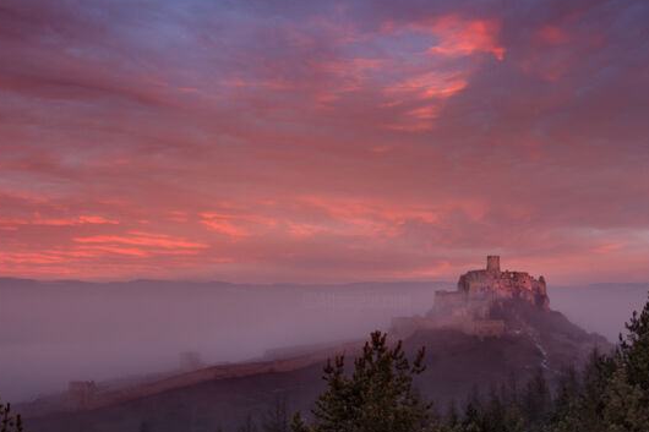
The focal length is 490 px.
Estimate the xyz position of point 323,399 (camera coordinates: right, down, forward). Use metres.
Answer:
(0.00, 7.69, 19.98)

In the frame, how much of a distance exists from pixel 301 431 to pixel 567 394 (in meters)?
55.9

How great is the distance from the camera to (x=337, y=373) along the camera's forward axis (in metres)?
20.0

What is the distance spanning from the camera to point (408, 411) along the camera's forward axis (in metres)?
19.1

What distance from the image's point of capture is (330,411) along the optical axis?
1974 centimetres

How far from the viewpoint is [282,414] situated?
238ft

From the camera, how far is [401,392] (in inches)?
779

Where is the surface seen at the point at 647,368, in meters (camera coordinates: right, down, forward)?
(12.07, 5.73, 17.48)

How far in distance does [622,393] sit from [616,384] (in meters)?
0.34

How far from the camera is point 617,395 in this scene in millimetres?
17223

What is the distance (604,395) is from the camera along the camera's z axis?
19.9 m

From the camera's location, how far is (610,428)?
16.4m

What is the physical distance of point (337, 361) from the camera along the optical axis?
20340 mm

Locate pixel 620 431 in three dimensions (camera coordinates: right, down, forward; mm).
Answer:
(10515, 7666, 16519)
